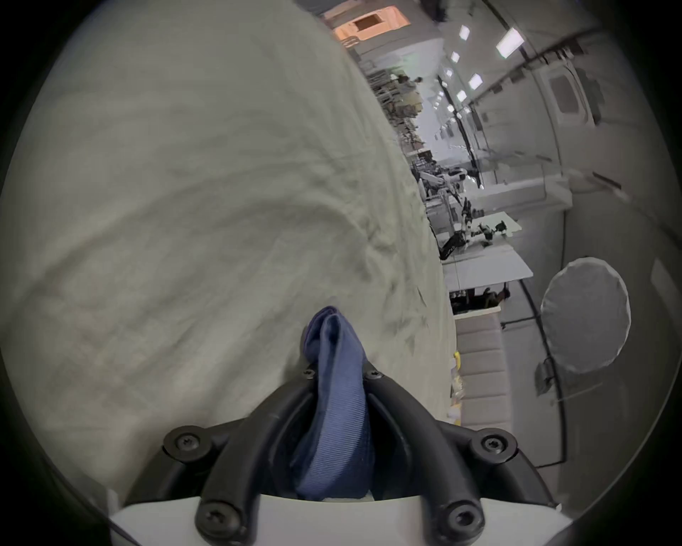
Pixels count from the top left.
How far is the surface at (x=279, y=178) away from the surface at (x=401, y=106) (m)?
6.67
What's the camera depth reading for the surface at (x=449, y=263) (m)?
3.51
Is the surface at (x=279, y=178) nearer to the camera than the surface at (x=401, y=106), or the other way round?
surface at (x=279, y=178)
